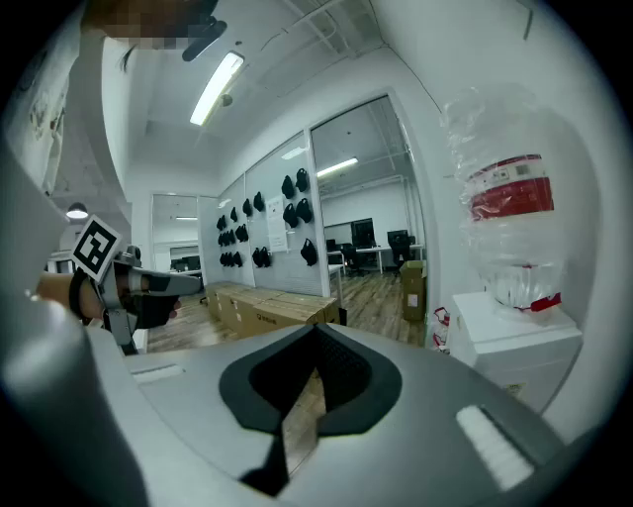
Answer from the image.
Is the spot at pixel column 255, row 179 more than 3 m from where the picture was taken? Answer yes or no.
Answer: no
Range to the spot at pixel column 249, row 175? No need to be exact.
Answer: 2.1 m
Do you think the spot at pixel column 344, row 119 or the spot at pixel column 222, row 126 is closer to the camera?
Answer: the spot at pixel column 222, row 126
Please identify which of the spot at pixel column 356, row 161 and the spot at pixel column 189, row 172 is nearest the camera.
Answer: the spot at pixel column 189, row 172
